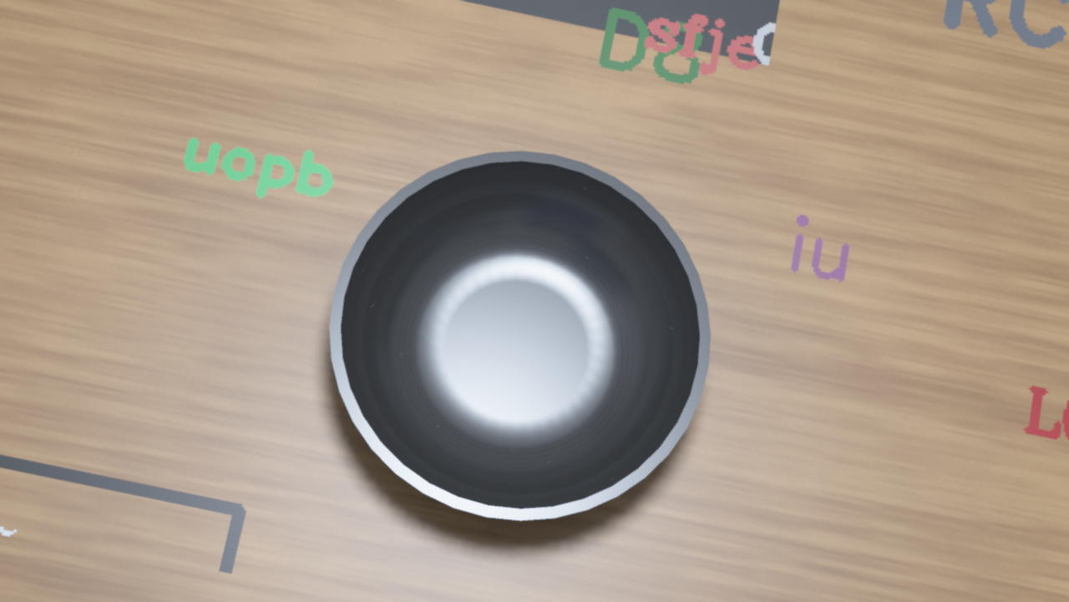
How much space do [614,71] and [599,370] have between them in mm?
92

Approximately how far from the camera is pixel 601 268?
0.64 m

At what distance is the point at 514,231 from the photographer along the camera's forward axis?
64.4cm

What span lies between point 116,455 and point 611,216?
0.15 m

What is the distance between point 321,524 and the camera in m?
0.62

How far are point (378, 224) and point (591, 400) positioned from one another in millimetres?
77

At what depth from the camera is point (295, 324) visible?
2.092 ft

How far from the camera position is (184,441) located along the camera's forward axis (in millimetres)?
626

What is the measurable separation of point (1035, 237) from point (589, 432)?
0.477 ft

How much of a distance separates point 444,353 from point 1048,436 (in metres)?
0.17

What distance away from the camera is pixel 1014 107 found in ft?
2.21

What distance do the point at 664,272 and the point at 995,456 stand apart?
10.8 centimetres

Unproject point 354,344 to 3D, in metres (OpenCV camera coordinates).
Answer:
(-0.049, 0.012, 0.620)

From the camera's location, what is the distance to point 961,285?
2.154 ft

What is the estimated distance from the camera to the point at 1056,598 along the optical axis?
2.077 ft

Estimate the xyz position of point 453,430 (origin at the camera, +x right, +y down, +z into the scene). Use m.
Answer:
(-0.022, 0.036, 0.628)

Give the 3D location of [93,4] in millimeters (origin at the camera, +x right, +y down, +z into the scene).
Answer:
(-128, -86, 659)

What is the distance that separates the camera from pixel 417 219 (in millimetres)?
633
